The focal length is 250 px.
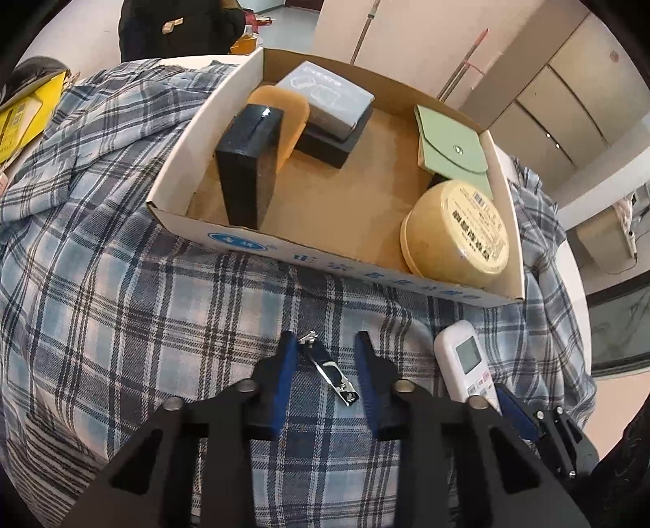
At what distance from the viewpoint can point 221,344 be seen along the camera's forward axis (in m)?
0.12

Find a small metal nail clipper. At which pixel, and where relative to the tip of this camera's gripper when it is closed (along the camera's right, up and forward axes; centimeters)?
(330,375), offset (0.4, -2.1, -0.1)

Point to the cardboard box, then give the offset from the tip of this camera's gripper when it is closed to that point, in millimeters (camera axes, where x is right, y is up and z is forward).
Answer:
(325, 262), offset (0, 41, -8)

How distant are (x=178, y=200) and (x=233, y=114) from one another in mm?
94

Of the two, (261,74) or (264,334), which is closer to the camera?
(264,334)

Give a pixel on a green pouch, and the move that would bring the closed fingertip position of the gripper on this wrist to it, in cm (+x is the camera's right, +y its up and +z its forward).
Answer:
(451, 146), offset (10.6, 14.1, 3.8)

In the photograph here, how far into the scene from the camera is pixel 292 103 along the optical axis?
0.13 meters

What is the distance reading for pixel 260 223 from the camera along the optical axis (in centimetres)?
14.3

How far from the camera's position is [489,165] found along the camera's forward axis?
185 mm

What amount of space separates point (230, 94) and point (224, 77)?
8.3 cm

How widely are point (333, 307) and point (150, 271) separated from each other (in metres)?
0.11

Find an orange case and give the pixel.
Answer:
(287,120)

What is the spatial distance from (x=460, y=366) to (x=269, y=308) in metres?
0.12

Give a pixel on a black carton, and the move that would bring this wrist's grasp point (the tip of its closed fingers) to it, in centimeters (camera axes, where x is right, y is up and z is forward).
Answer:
(248, 162), offset (-2.9, 7.7, -4.5)

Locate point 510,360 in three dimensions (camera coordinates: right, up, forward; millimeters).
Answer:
(164, -76, 167)

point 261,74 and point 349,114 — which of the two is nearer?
point 349,114

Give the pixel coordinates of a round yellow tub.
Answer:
(458, 233)

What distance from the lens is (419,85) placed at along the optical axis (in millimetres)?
1045

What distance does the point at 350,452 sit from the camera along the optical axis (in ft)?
0.40

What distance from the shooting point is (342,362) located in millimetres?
137

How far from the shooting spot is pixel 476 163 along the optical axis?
17.0 centimetres

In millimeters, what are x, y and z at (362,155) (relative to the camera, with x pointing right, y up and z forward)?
(30, 95, 181)

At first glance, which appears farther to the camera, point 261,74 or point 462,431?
point 261,74
